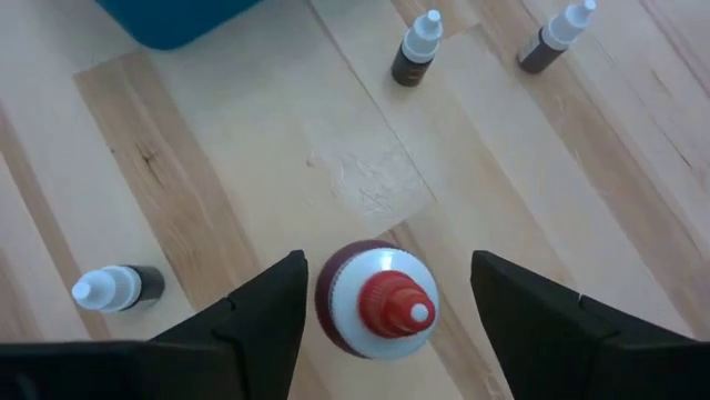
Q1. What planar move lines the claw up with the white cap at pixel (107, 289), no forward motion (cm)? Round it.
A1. 10 cm to the left, then 2 cm down.

